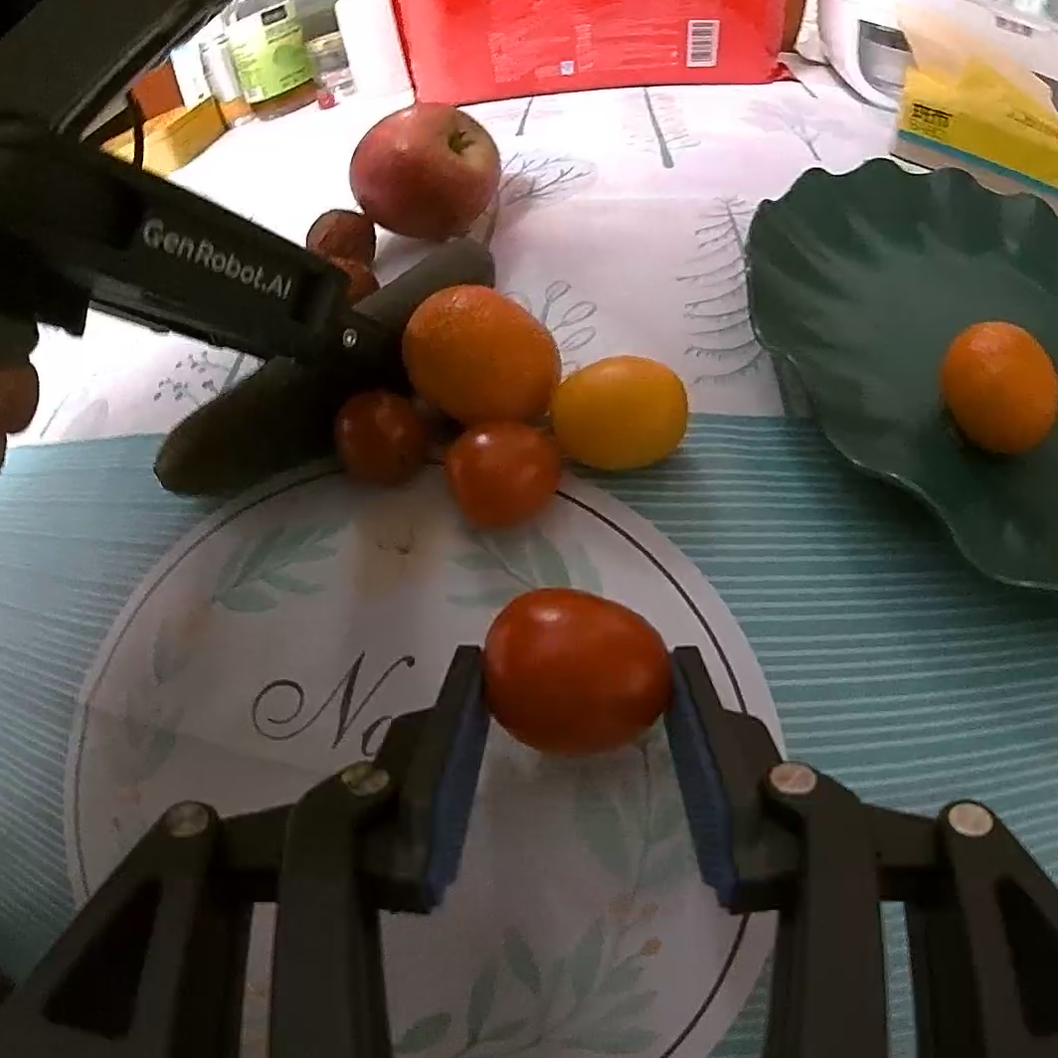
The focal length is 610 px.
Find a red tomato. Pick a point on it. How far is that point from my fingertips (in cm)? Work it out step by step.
Where the fingertips would meet: at (580, 672), depth ~ 12.9 cm
Red tomato: at (577, 671), depth ~ 10.5 cm
Ahead = object depth - fingertip depth = 10.5 - 12.9 = -2.4 cm
Right of the fingertips ~ -0.1 cm
Down from the fingertips ~ -0.7 cm
Total distance = sqrt(ahead**2 + right**2 + down**2) = sqrt((-2.4)**2 + (-0.1)**2 + (-0.7)**2) = 2.5 cm
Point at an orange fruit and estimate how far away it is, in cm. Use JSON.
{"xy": [999, 385], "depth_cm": 13.5}
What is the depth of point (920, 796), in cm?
11.1
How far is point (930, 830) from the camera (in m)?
0.068
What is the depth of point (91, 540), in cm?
17.4
